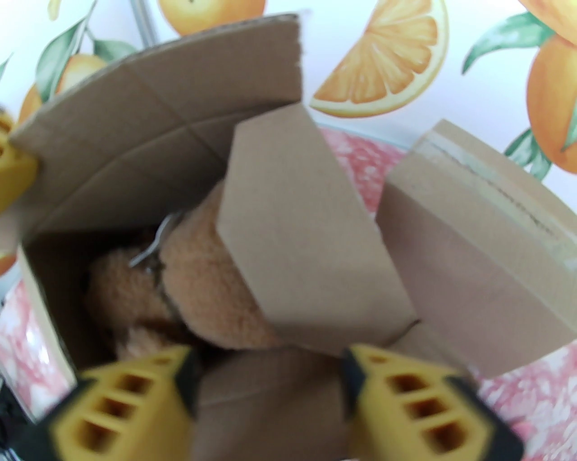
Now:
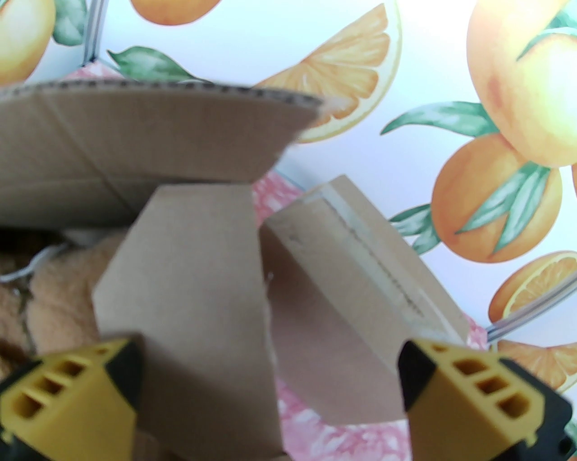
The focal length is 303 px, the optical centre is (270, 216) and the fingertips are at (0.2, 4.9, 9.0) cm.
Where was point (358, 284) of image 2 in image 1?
[485, 214]
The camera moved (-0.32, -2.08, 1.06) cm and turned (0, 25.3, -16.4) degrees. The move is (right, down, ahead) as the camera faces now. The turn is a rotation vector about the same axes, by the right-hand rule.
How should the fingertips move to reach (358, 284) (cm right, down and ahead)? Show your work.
In image 1: (485, 214)
Lens distortion: too large to triangulate
Depth ≈ 22.5 cm
Right of the camera ≈ 6.9 cm
Down from the camera ≈ 5.3 cm
Offset = (right, down, depth) − fingertips = (6.9, 5.3, 22.5) − (0.2, 4.9, 9.0) = (6.7, 0.4, 13.5) cm
Would closing now pinch that exact spot? no
